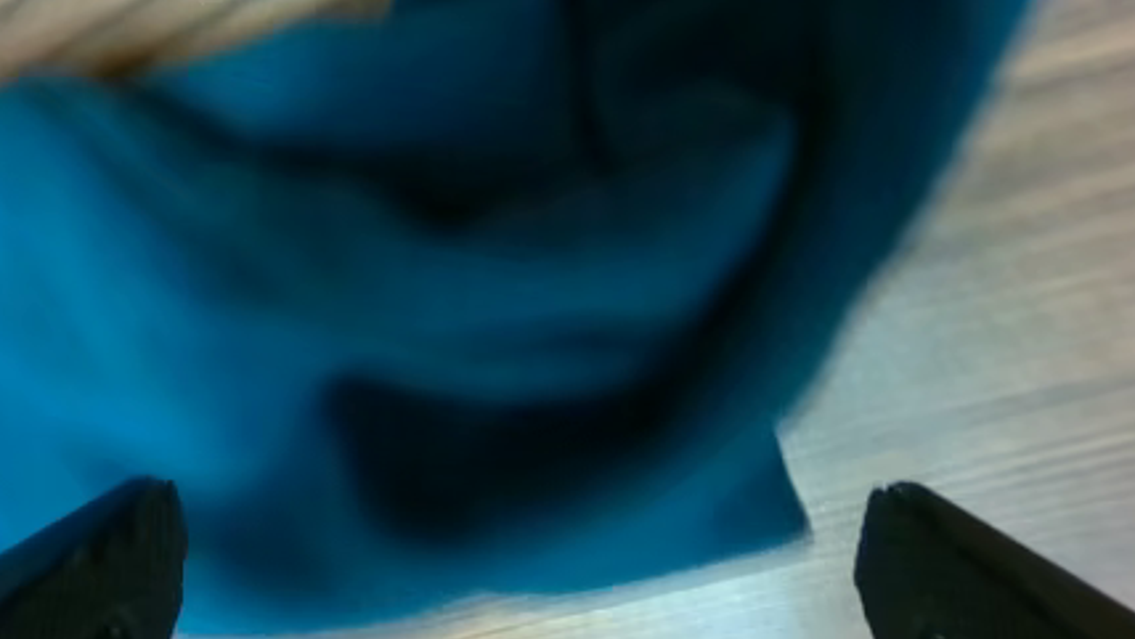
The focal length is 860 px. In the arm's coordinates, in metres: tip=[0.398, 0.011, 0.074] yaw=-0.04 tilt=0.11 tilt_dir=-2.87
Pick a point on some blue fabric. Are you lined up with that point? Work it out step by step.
Blue fabric: pixel (407, 277)
Going straight down, the gripper lands at: (564, 213)
Error right in the image ~ -0.030 m
Error up in the image ~ -0.015 m
Image right, in the arm's axes = (cos(yaw), sin(yaw)) = (cos(-0.04), sin(-0.04)) = (0.999, -0.040)
Image up, in the arm's axes = (-sin(yaw), cos(yaw)) = (0.040, 0.999)
Move = error right * image right + error up * image up = -0.030 * (0.999, -0.040) + (-0.015) * (0.040, 0.999) = (-0.031, -0.014) m
Goal = tip + move = (0.398, 0.011) + (-0.031, -0.014) = (0.367, -0.003) m
Length of the move = sqrt((-0.031)**2 + (-0.014)**2) = 0.034 m
Lined up (within 0.02 m)? 0.034 >= 0.02, so no
